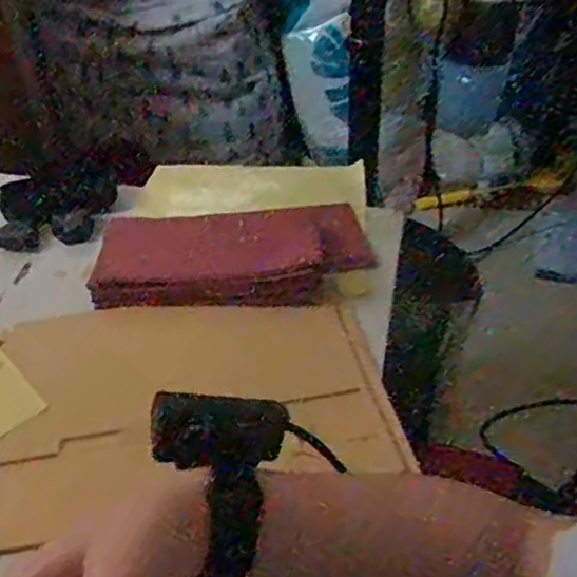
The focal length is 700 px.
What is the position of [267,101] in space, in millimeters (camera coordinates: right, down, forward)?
(-42, -378, 1392)

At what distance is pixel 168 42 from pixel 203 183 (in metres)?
0.735

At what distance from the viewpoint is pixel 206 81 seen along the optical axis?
1362 mm

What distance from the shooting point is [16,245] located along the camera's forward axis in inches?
23.95

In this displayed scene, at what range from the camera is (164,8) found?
1266 millimetres

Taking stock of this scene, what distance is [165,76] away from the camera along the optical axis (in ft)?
4.500

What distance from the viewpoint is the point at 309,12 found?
1273 mm

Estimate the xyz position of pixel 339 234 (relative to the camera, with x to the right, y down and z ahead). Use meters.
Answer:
(0.042, -0.045, 0.584)

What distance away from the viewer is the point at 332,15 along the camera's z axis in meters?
1.265

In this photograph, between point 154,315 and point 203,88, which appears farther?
point 203,88

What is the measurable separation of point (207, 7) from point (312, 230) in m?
0.825

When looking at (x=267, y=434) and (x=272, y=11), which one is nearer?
(x=267, y=434)

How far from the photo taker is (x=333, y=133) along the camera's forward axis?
1.451 metres

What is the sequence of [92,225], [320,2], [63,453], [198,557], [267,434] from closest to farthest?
[198,557], [267,434], [63,453], [92,225], [320,2]

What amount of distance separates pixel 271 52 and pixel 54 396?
979mm

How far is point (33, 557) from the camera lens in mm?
377

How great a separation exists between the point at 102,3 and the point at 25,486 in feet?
3.678

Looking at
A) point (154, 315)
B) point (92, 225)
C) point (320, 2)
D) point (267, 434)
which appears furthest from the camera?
point (320, 2)

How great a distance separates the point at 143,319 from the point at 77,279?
0.076 metres

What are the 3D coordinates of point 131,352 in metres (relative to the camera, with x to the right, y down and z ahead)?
(-0.116, 0.048, 0.510)

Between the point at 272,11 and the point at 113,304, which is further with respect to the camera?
the point at 272,11

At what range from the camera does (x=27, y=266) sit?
0.586 m

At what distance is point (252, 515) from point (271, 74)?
3.634ft
